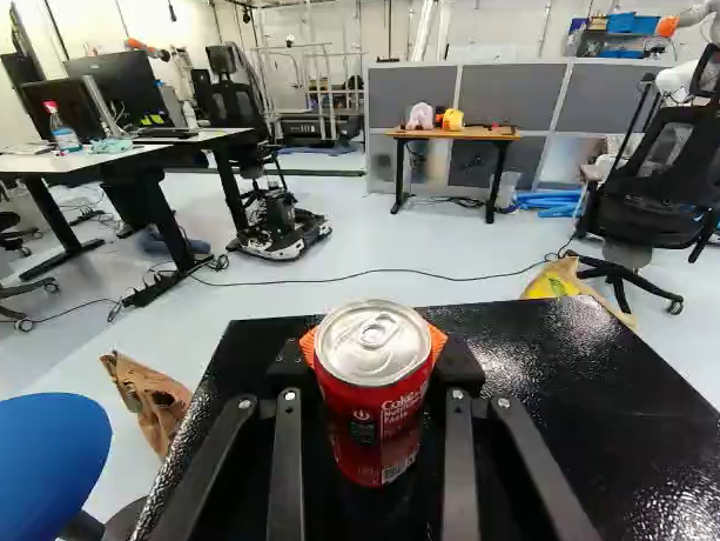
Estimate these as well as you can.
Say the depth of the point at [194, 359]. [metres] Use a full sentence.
The depth of the point at [194, 359] is 1.320 metres.

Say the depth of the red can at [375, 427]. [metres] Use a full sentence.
The depth of the red can at [375, 427] is 0.132 metres.

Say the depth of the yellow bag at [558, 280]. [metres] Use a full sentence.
The depth of the yellow bag at [558, 280] is 1.300 metres.

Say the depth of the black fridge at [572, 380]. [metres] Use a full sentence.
The depth of the black fridge at [572, 380] is 0.255 metres.

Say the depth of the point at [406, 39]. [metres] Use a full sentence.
The depth of the point at [406, 39] is 5.907 metres.

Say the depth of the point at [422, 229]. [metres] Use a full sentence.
The depth of the point at [422, 229] is 2.399 metres.

